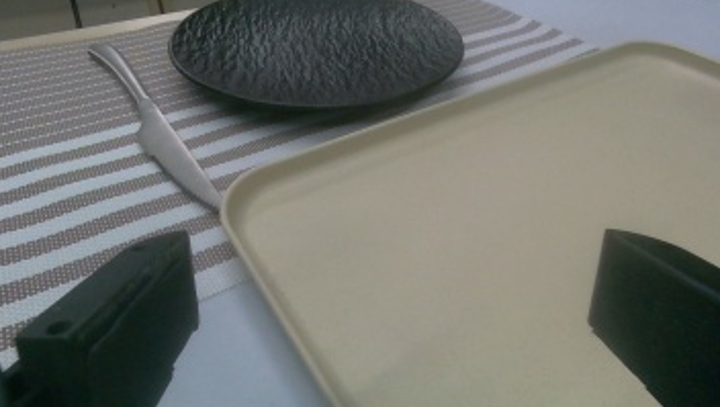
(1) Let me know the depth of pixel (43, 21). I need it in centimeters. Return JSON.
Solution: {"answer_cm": 105.7}
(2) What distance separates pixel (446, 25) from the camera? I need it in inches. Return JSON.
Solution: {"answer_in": 13.7}
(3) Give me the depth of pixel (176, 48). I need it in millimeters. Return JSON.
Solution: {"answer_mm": 300}
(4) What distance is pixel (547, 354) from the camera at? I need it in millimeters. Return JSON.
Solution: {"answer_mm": 170}
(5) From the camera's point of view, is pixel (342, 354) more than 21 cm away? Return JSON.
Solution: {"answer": false}
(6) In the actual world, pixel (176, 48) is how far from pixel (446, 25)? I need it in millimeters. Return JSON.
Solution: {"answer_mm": 199}
